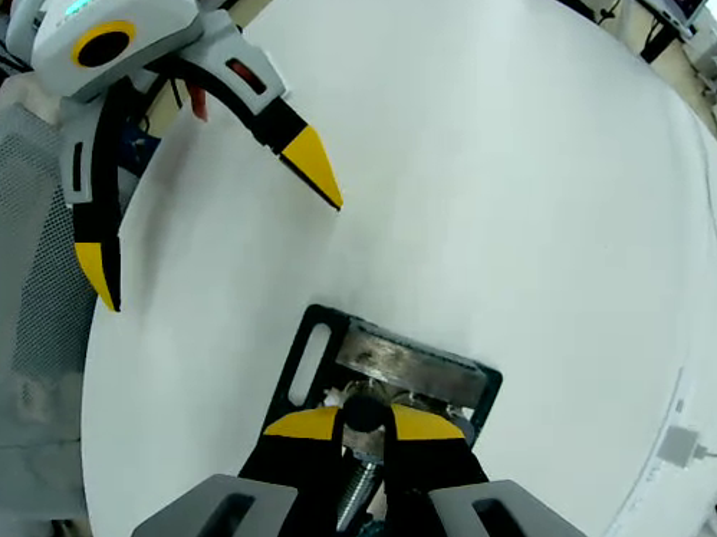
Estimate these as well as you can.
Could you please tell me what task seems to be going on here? Gripping a dark, round object
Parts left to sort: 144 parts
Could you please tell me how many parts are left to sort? 144 parts
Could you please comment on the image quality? Bright but slightly soft and grainy
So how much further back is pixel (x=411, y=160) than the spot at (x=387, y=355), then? Approximately 2.3 inches.
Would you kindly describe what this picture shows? A robot gripper with yellow-tipped fingers is closed on a dark object above a black tray holding metal parts on a white table, with a second similar gripper open nearby.
